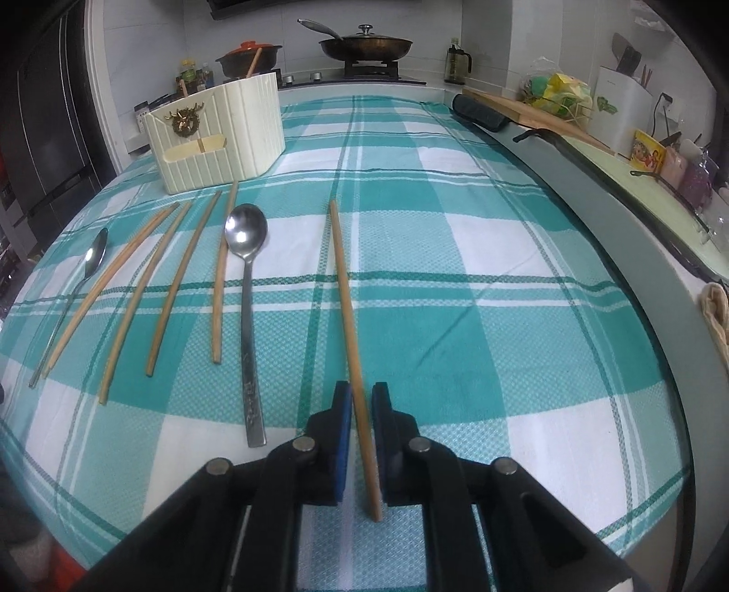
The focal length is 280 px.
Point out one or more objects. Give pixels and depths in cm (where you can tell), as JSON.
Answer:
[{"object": "cutting board", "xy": [538, 114], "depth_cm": 32.5}, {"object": "grey counter", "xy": [612, 218]}, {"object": "steel spoon", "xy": [246, 283], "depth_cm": 17.7}, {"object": "wooden chopstick", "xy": [346, 296], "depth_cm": 16.8}, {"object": "cream utensil holder", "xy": [219, 132], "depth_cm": 23.1}]

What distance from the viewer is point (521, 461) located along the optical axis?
102 mm

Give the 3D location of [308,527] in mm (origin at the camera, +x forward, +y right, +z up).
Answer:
(90, -21, -87)

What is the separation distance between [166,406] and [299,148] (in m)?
0.369

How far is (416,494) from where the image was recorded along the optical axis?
0.206 feet

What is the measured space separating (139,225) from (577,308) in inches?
17.59

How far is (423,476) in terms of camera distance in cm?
6.4

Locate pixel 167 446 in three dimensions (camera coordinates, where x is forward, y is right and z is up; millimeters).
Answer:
(108, -99, -68)

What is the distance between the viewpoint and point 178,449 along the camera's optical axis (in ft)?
0.354

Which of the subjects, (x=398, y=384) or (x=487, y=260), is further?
(x=487, y=260)

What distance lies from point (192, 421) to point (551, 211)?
0.363 meters

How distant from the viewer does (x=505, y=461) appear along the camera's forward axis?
0.200ft

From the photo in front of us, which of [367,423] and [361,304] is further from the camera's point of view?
[361,304]

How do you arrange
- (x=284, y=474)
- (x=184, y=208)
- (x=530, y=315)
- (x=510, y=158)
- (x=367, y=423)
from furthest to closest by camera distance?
(x=510, y=158) > (x=184, y=208) > (x=530, y=315) > (x=367, y=423) > (x=284, y=474)

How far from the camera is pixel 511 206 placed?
24.0cm

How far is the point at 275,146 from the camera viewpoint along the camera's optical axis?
309 mm

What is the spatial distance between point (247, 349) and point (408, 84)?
0.822m

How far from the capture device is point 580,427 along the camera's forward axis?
106 millimetres
